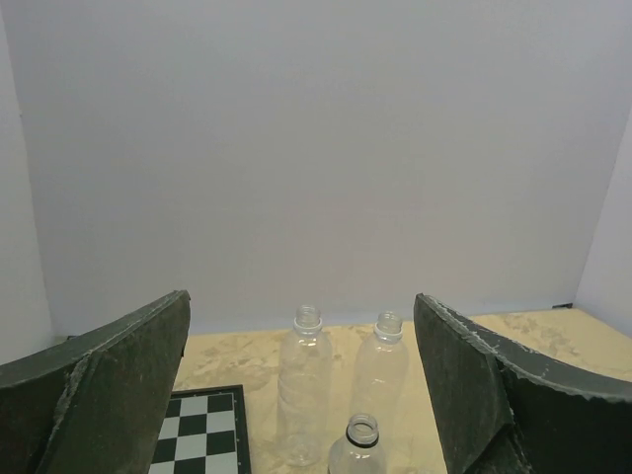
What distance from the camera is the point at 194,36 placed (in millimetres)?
611

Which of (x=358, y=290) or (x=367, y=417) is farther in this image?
(x=358, y=290)

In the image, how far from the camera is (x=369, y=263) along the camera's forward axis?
81.8cm

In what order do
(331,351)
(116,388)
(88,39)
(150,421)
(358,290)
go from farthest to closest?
(358,290) > (88,39) > (331,351) > (150,421) > (116,388)

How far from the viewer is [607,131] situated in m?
0.85

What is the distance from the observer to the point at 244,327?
2.601 ft

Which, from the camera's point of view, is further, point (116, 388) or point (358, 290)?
point (358, 290)

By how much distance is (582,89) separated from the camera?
2.640ft

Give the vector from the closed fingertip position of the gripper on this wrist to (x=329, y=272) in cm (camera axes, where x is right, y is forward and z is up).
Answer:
(2.3, 65.4, -4.2)

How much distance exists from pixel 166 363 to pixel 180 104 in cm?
60.8

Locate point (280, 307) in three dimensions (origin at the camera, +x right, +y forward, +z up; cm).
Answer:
(-8.6, 80.1, -14.0)

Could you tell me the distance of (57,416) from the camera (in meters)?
0.07

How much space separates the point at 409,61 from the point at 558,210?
1.662 ft

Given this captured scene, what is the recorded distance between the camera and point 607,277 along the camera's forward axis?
0.91 metres

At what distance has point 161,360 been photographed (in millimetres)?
121

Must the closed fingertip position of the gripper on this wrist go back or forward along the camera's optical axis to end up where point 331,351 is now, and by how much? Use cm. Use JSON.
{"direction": "forward", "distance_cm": 31.0}

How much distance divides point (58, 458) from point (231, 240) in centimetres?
67.2

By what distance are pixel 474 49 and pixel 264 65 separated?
40.0 centimetres

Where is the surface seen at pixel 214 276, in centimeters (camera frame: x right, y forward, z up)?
(-20.9, 74.8, -7.2)

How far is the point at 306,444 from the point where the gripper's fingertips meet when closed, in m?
0.39

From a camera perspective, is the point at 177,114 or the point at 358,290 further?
the point at 358,290

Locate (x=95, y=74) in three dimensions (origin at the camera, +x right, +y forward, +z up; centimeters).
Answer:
(-35.6, 59.8, 26.0)

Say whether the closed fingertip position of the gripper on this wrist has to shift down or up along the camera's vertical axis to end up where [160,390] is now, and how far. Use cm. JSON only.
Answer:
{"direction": "down", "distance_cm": 2.3}

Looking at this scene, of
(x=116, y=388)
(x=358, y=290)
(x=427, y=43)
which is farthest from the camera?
(x=358, y=290)

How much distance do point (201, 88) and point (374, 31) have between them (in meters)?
0.32

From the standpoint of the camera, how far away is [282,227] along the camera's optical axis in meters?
0.75

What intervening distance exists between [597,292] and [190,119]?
999 mm
